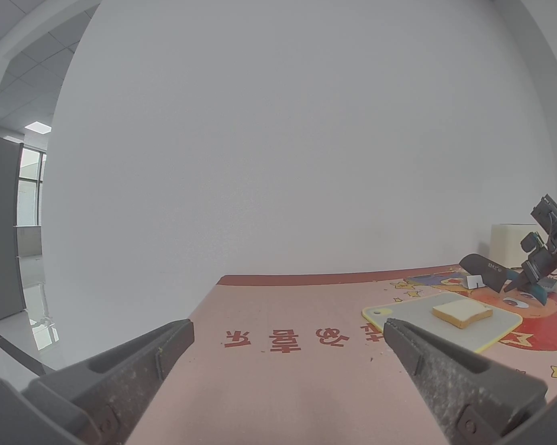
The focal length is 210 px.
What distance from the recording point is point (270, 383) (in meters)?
0.19

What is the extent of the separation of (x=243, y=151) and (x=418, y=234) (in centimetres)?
65.6

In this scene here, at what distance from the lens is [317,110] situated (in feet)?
2.07

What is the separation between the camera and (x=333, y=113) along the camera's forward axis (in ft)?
2.08

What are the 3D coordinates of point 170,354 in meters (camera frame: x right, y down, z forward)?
(-0.046, 0.057, 0.074)

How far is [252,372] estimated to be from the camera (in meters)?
0.20

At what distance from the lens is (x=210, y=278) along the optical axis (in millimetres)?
624

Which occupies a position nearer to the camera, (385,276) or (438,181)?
(385,276)

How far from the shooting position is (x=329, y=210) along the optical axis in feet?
2.09

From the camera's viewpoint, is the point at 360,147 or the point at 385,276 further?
the point at 360,147

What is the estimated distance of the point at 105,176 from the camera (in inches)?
23.99

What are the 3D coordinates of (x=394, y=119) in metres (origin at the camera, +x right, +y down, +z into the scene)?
(0.417, -0.370, 0.641)

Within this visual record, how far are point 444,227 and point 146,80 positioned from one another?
1250 millimetres

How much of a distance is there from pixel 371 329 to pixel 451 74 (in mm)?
1123

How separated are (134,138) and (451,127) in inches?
47.61

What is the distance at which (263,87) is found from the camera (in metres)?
0.62

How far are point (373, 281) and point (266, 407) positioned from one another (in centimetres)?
47.8

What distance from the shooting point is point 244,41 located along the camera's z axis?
2.037 feet

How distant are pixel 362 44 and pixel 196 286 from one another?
3.573 ft

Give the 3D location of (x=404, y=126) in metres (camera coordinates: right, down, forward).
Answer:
(0.458, -0.347, 0.642)
